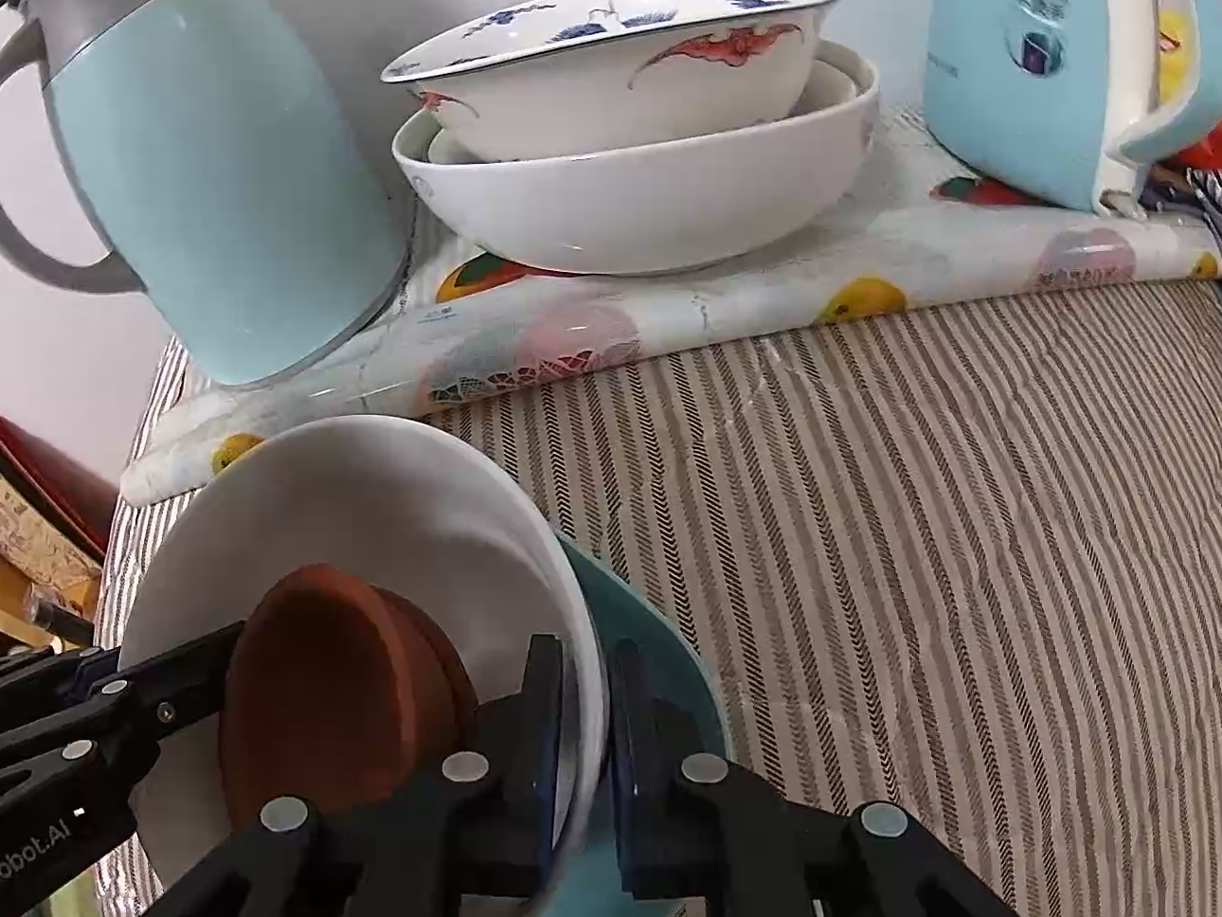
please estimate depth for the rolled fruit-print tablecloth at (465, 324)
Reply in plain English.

The distance from the camera to the rolled fruit-print tablecloth at (465, 324) is 0.208 metres.

